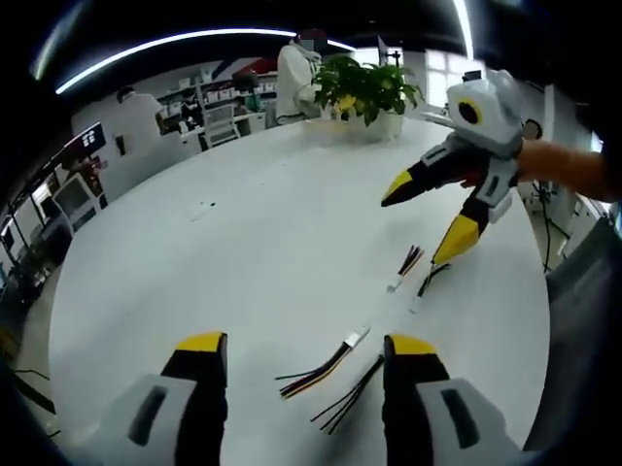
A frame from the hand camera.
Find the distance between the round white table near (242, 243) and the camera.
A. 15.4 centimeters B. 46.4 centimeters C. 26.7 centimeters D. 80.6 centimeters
C
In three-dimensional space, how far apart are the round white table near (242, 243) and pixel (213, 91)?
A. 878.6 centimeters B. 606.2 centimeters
B
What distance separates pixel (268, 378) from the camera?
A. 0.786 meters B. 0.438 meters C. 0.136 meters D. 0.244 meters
C
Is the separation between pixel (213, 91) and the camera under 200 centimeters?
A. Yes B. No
B
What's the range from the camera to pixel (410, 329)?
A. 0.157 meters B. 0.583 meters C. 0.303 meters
A
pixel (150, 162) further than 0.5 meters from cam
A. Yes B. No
A
